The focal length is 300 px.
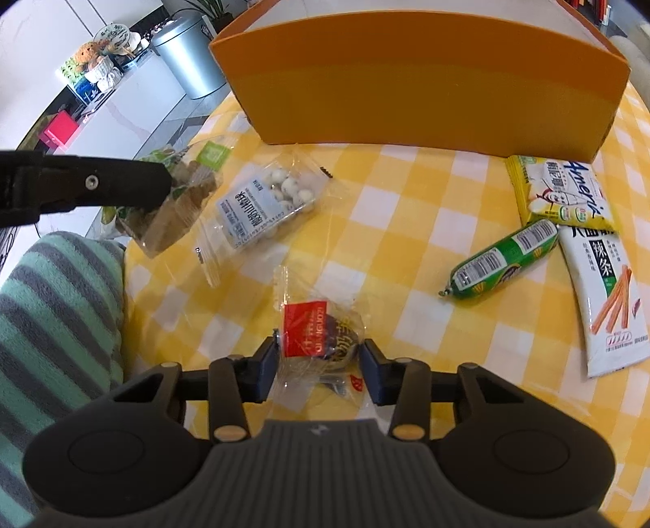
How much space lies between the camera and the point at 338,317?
0.134 m

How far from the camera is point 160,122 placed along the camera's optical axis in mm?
1186

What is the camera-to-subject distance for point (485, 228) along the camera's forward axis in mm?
178

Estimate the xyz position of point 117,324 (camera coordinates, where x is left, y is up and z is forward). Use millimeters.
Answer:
(172, -42, 213)

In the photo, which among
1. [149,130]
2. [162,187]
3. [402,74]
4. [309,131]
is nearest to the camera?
[162,187]

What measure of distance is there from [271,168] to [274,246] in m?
0.068

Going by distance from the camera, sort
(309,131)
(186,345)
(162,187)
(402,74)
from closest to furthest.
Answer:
(162,187)
(402,74)
(186,345)
(309,131)

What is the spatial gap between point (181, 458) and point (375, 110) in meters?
0.224

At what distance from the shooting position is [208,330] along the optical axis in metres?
0.200

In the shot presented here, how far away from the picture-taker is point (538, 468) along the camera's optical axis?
39 mm

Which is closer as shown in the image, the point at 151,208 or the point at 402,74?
the point at 151,208

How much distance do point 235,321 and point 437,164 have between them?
184mm

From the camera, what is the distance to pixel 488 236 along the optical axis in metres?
0.175

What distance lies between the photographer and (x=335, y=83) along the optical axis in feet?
0.593

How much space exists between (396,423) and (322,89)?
20.8 centimetres

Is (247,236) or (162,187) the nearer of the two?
(162,187)

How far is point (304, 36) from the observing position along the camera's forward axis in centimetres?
14.8

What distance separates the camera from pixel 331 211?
8.35 inches

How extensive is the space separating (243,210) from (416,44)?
16.3cm

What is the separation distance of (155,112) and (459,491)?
1.587 metres

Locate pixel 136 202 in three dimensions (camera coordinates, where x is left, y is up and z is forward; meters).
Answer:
(0.066, 0.026, 0.092)

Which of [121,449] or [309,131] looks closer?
[121,449]

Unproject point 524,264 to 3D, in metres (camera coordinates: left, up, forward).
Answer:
(-0.117, 0.005, 0.148)
